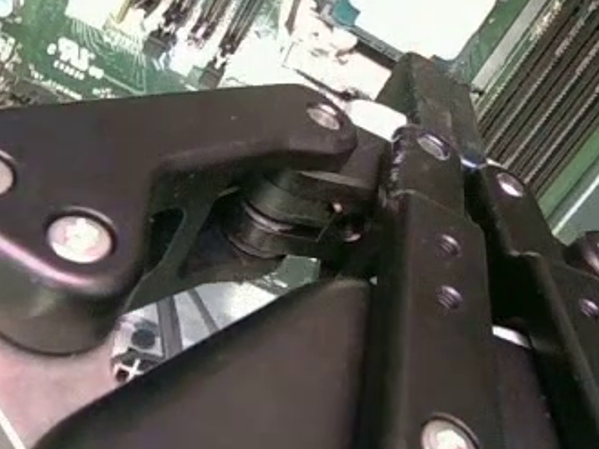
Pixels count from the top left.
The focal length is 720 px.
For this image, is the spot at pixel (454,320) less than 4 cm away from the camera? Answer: No.
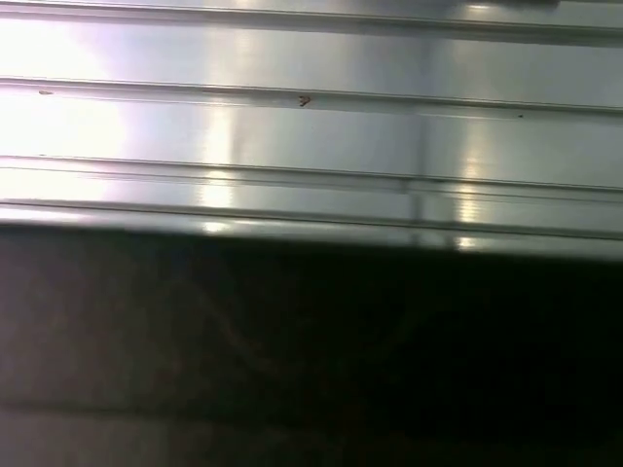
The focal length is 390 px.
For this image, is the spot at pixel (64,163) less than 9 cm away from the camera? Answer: No.
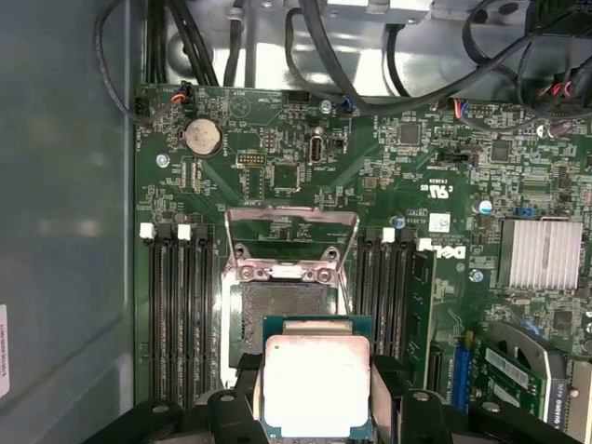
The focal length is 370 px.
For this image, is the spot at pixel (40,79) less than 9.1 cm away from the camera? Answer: No.
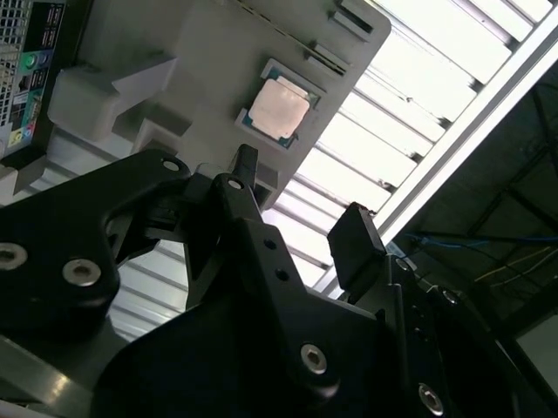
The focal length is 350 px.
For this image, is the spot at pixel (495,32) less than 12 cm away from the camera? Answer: No.
